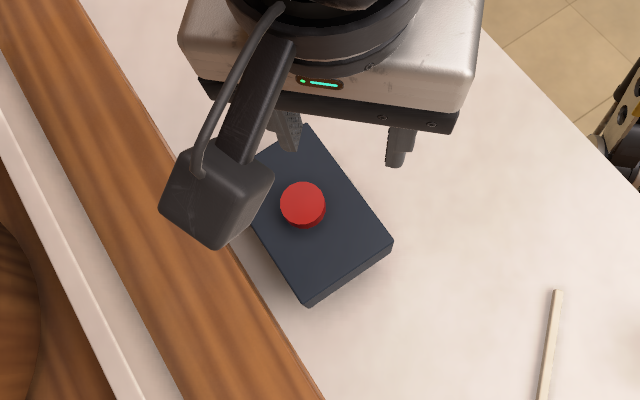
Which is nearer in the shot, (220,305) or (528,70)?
(220,305)

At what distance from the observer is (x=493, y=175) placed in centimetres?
48.0

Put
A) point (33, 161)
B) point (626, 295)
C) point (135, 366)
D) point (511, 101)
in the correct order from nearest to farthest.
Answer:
point (135, 366) → point (33, 161) → point (626, 295) → point (511, 101)

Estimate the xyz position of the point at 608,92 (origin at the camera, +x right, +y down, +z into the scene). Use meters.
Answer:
(0.879, -0.327, 1.464)

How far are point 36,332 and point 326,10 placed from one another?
0.354 meters

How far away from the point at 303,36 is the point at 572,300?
40.6cm

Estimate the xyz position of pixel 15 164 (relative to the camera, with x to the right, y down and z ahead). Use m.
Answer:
(-0.227, -0.026, 0.358)

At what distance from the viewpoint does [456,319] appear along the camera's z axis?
44.3 cm

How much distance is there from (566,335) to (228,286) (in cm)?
30.3

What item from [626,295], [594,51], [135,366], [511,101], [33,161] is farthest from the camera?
[594,51]

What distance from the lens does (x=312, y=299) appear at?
1.256 ft

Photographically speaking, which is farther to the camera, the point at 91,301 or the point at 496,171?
the point at 496,171

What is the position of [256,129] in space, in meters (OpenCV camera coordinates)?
(-0.019, -0.021, 0.144)

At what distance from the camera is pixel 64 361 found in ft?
1.223

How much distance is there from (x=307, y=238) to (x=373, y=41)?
257 millimetres

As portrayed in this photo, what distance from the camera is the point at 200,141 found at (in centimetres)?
12.5

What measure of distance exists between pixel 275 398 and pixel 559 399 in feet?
0.821

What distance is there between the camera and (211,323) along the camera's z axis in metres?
0.372

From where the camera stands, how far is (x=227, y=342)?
366 millimetres

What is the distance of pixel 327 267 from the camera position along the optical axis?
0.382 m

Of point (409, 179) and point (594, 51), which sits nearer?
point (409, 179)

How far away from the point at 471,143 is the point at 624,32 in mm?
1388

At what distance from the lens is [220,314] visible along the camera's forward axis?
373 millimetres
